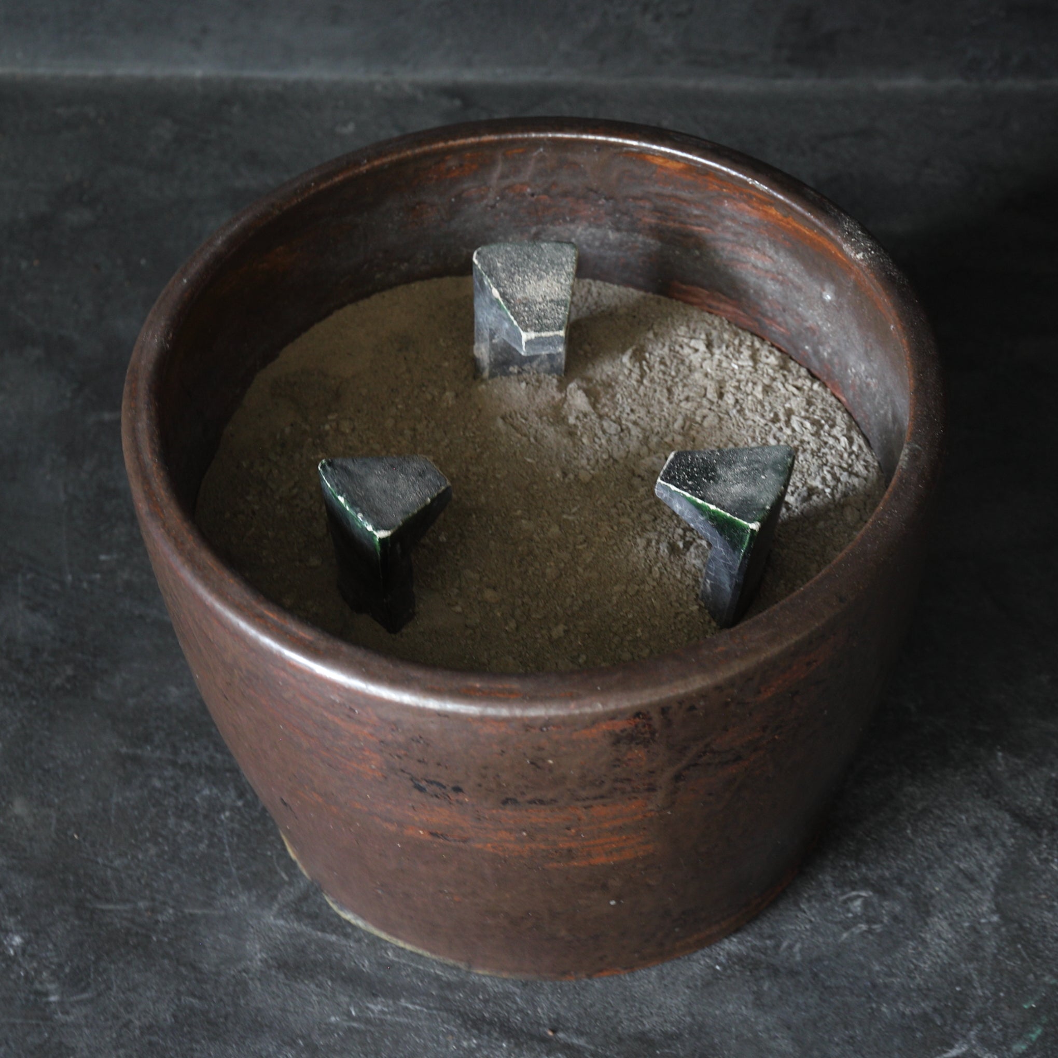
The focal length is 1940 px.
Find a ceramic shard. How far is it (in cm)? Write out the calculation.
Location: (730, 516)
Endpoints: (728, 448), (732, 622)
Size in the image = sqrt((732 - 728)**2 + (622 - 448)**2) = 174 px
Real size ~ 5.3 cm
Depth = focal length * real size / size in the image = 1940 * 5.3 / 174 = 59.1 cm
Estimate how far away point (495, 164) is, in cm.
68.0
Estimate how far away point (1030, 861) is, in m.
0.699
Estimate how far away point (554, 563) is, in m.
0.616
